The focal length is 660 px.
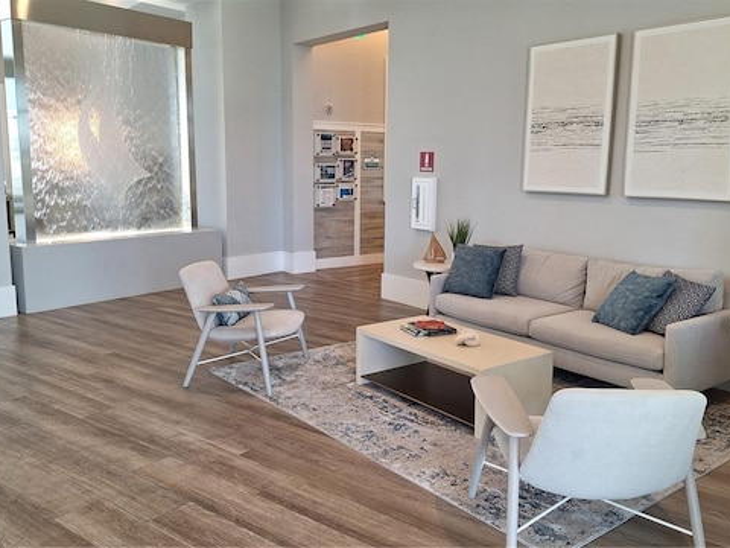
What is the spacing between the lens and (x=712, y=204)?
431 centimetres

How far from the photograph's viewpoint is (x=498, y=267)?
5061 millimetres

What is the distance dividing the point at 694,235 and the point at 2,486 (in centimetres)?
429

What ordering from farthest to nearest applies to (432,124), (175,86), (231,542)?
(175,86) → (432,124) → (231,542)

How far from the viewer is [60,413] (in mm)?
3778

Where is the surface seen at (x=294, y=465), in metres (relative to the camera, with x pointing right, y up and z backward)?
(-0.34, -0.92, -3.16)

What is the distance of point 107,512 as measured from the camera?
2.74 metres

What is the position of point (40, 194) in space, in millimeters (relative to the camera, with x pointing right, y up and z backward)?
(-3139, 772, -6385)

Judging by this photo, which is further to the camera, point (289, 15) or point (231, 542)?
point (289, 15)

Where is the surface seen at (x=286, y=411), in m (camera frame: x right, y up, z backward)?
(-0.45, -0.80, -3.80)

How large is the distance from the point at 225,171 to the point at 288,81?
1358mm

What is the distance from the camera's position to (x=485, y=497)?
112 inches

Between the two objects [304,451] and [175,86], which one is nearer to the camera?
[304,451]

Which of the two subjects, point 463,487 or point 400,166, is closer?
point 463,487

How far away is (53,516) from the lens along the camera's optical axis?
2.70 m

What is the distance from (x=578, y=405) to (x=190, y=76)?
672cm

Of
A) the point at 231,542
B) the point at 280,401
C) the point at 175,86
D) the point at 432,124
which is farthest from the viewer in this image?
the point at 175,86

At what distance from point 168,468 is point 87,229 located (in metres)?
4.39

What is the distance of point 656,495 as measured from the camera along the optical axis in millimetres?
2861

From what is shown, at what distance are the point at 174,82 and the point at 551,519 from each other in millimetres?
6482

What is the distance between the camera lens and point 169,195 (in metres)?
7.58

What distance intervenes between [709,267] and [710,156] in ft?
2.40

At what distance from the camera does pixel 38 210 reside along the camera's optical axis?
6.39 metres
